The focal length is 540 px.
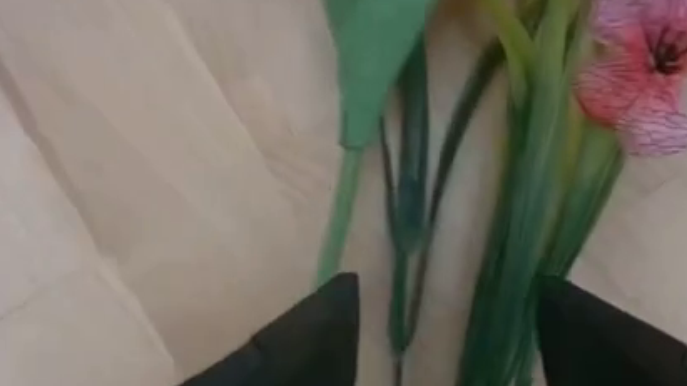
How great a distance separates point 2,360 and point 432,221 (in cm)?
11.6

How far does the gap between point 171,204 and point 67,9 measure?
6.3cm

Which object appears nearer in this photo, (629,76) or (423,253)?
(629,76)

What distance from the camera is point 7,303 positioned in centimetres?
14.8

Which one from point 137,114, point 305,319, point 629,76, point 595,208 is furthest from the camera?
point 137,114

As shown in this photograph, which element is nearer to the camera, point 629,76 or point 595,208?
point 629,76

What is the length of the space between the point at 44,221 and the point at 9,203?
11 millimetres

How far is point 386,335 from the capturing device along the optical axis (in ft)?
0.46

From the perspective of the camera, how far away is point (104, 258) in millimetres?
148

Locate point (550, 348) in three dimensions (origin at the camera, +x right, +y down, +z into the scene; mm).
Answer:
(38, 28, 94)

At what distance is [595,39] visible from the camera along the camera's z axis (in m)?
0.11

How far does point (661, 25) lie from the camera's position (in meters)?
0.10

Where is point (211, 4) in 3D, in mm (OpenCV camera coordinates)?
(-36, -52, 154)

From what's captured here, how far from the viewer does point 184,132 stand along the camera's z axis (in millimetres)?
150

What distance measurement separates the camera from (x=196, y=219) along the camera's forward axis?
0.482 feet

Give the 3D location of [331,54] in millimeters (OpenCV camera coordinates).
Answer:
(-3, -38, 150)

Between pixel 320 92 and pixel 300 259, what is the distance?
0.04 meters

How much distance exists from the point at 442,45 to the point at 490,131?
0.090ft

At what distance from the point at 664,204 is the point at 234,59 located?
4.88 inches

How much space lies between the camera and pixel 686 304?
0.439ft

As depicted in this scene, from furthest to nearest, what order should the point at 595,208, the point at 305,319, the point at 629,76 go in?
the point at 595,208 → the point at 629,76 → the point at 305,319

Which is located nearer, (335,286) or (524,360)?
(335,286)

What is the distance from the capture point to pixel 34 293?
14.8 centimetres
